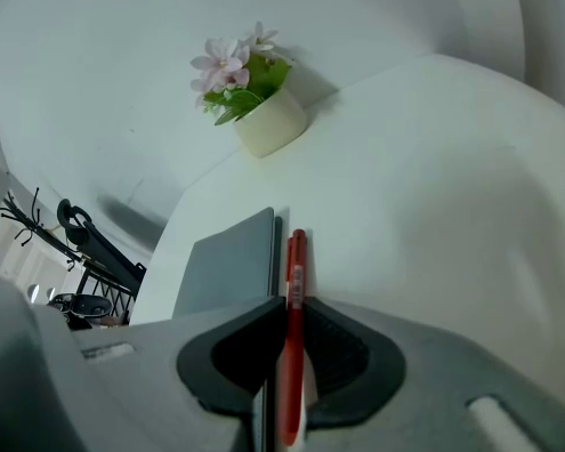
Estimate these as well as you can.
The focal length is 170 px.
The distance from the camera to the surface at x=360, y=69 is 25.2cm.
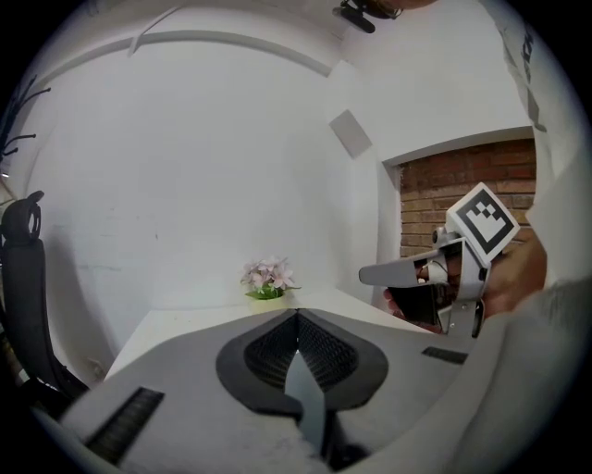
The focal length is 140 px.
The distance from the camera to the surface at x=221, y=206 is 46.1cm.
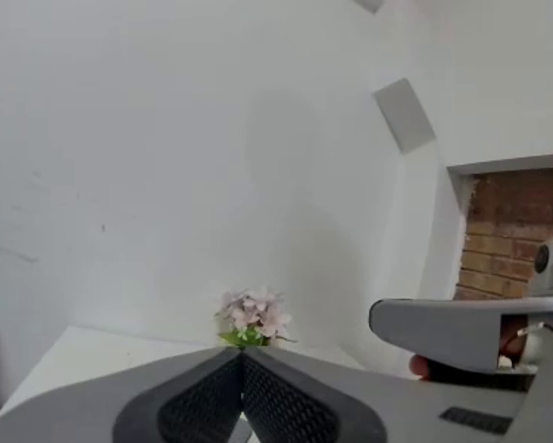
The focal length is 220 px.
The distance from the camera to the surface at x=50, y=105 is 36.2cm.
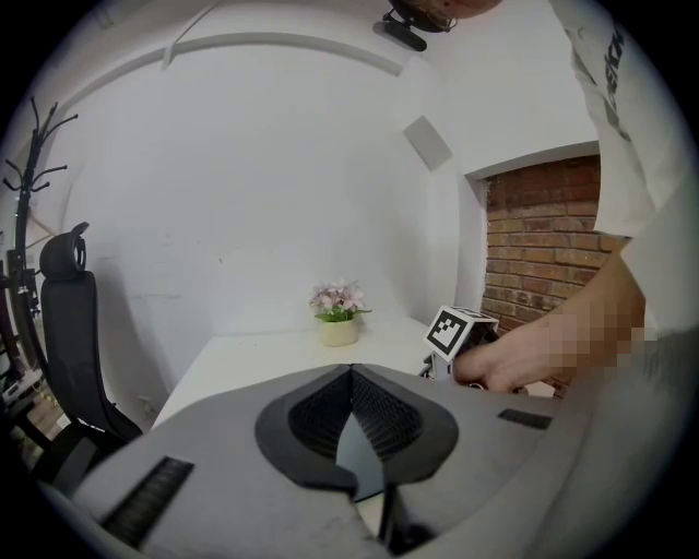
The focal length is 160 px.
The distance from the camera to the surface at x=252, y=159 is 45.7cm.
